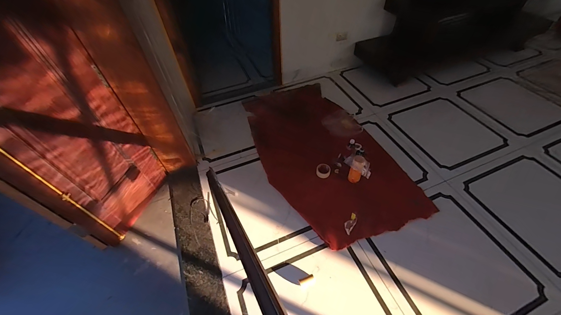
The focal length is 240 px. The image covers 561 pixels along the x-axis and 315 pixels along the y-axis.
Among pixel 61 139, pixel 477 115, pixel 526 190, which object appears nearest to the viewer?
pixel 61 139

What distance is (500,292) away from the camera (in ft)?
4.102

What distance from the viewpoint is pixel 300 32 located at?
2196mm

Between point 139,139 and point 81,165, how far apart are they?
354mm

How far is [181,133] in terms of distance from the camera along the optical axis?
5.491 feet

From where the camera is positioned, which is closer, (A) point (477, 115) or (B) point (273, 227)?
(B) point (273, 227)

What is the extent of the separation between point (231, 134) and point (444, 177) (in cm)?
162.6

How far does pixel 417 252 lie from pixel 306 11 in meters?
2.041

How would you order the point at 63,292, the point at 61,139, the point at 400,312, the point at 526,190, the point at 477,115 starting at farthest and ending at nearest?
1. the point at 477,115
2. the point at 526,190
3. the point at 63,292
4. the point at 400,312
5. the point at 61,139

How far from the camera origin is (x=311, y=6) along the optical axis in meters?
2.081

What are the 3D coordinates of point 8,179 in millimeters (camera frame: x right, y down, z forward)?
(-1001, 79, 883)

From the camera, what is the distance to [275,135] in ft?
6.651

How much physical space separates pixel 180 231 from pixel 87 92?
896mm

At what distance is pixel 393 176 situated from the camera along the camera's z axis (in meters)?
1.607

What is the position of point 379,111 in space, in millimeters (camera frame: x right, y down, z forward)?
(889, -412, 2153)

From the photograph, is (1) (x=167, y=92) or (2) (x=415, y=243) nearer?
(2) (x=415, y=243)

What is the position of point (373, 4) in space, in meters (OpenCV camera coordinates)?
(0.866, -1.421, 2.226)

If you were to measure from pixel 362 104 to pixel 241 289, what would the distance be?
5.970ft

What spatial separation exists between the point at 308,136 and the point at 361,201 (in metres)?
0.706

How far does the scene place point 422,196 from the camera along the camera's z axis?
154.6cm

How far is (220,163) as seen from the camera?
186.1 centimetres

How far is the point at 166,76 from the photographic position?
1777 millimetres

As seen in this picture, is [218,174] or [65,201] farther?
[218,174]
